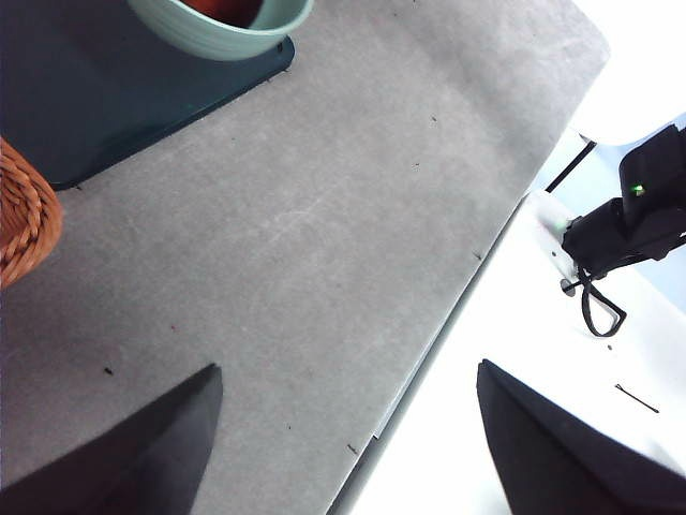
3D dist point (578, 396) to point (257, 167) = 344 mm
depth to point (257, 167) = 390 mm
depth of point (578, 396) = 439 mm
